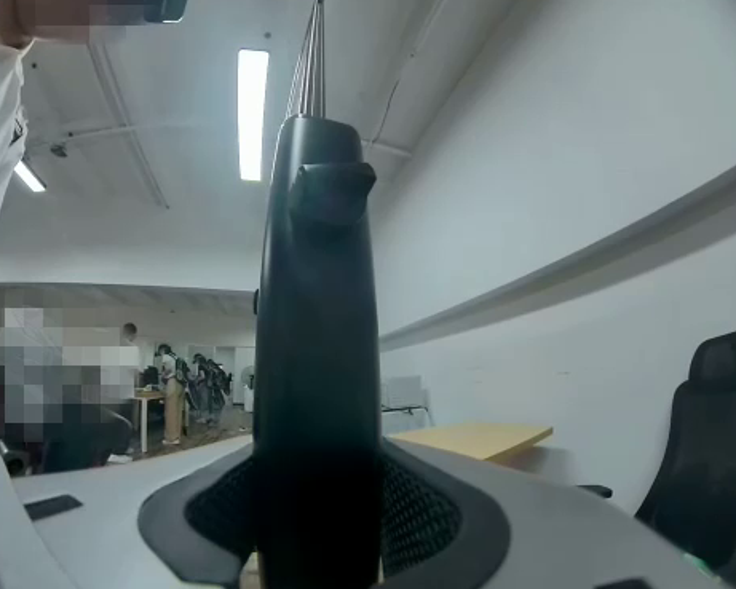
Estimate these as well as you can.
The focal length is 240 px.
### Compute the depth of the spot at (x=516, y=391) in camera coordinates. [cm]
134.0

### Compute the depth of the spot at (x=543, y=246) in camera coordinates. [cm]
118.6

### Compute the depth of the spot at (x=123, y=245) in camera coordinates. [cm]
242.7

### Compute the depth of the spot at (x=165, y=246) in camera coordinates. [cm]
271.7

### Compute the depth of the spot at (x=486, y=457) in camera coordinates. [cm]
76.1

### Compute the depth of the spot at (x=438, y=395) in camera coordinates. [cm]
200.1

